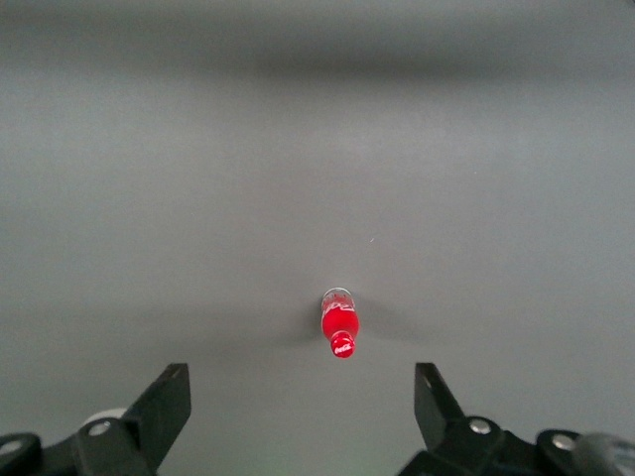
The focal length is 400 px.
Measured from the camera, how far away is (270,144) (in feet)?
2.009

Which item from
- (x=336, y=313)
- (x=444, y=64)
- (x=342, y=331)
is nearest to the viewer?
(x=342, y=331)

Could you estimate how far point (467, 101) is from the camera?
0.602 meters

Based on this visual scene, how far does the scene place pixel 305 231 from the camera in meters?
0.632

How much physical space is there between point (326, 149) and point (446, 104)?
19.5 centimetres

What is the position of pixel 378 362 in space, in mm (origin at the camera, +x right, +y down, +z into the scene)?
(92, 215, 663)

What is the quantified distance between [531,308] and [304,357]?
38.3 cm

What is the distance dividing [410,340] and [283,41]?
51.3cm

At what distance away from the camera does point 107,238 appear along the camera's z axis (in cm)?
63.3

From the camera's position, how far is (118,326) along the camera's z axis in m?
0.655

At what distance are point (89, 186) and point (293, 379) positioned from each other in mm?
451

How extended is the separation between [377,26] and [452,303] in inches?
17.67

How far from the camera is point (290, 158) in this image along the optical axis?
0.616m

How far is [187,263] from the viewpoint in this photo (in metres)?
0.637

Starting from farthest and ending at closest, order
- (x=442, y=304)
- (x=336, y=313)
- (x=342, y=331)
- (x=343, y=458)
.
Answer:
1. (x=343, y=458)
2. (x=442, y=304)
3. (x=336, y=313)
4. (x=342, y=331)

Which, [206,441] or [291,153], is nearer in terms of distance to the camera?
[291,153]

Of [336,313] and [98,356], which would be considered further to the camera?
[98,356]

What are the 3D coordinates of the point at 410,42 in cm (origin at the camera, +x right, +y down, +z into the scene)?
(13.0, -28.9, 59.2)

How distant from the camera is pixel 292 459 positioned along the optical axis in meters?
0.698

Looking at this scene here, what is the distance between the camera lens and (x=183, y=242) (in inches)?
24.86

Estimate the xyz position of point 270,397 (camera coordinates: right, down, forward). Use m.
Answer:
(-0.091, 0.276, 0.671)

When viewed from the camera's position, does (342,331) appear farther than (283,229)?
No

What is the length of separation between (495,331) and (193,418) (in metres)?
0.532
